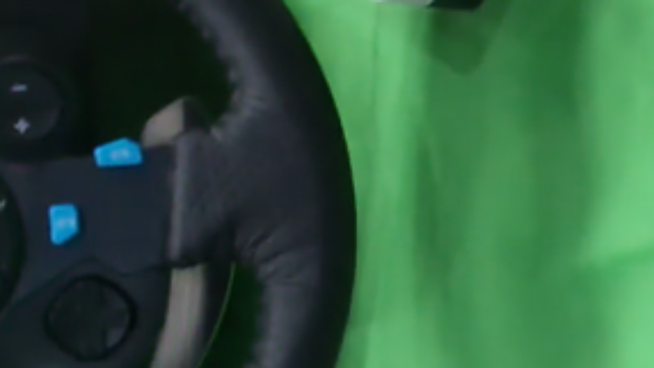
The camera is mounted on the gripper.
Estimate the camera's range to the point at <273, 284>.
34.2 cm.
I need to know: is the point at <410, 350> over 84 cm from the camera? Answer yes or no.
No.
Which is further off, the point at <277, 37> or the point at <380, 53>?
The point at <380, 53>.
